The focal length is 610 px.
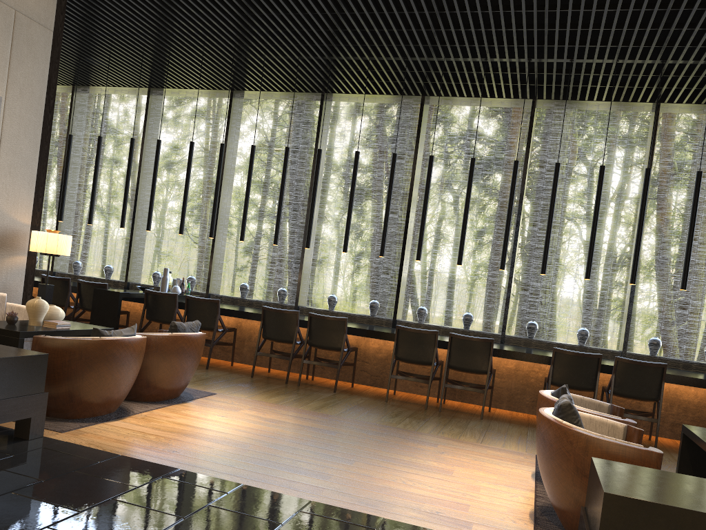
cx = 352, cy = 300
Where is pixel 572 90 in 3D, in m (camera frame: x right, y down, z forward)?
(2.85, -2.73, 7.92)

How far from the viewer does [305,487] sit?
3450 millimetres

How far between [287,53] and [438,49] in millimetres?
1860

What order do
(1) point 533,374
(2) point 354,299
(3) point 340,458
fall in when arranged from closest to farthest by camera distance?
(3) point 340,458
(1) point 533,374
(2) point 354,299

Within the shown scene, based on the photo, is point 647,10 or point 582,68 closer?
point 647,10

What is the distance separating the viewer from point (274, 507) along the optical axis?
3.07m

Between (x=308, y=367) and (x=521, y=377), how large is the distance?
2474 millimetres

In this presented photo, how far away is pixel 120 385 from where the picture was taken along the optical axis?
4367 millimetres

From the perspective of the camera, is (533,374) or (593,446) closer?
(593,446)

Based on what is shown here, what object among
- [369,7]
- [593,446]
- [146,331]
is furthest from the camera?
[146,331]

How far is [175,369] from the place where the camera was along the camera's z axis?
16.6 feet

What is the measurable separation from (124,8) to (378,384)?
17.0 feet

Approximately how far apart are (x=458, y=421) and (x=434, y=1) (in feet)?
13.1

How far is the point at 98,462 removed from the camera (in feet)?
11.2

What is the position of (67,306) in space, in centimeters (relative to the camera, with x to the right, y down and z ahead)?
(-366, 7, 782)

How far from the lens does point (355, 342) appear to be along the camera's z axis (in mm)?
7483

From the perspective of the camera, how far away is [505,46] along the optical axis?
6.55m

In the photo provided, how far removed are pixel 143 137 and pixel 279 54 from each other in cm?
333

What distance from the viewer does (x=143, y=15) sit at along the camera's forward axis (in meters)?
6.96

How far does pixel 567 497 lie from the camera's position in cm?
316

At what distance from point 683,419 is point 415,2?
16.6 ft

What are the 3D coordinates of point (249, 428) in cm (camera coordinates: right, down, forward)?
(-78, 96, 461)

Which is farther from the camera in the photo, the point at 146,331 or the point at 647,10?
the point at 146,331
